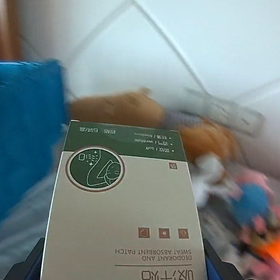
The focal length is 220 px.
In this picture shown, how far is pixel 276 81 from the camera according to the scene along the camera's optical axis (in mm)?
535

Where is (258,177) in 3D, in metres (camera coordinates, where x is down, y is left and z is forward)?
(0.084, -0.310, 0.502)

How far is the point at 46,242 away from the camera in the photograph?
83mm

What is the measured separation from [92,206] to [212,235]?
428 mm

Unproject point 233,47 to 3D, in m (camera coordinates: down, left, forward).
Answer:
(-0.269, -0.262, 0.538)

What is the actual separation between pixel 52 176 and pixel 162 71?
446 millimetres

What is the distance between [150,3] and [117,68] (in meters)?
0.248

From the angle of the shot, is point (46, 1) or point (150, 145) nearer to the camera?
point (150, 145)

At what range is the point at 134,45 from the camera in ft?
2.077

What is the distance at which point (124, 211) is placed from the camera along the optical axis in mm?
101

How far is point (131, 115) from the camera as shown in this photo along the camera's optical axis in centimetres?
57.4

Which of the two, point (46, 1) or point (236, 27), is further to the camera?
point (46, 1)

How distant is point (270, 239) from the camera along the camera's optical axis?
402 mm

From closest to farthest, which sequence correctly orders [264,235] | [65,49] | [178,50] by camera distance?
[264,235]
[178,50]
[65,49]

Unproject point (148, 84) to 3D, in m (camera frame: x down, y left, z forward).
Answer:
(-0.179, -0.029, 0.695)

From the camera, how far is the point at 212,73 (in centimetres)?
60.5

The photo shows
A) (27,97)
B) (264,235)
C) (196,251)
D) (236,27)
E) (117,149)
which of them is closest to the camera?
(196,251)

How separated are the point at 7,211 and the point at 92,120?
13.23 inches

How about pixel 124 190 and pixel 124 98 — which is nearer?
pixel 124 190

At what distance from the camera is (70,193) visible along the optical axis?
10.2 cm

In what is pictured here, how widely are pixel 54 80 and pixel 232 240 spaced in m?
0.521

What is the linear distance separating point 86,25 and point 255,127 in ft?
2.045

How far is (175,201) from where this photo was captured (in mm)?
110
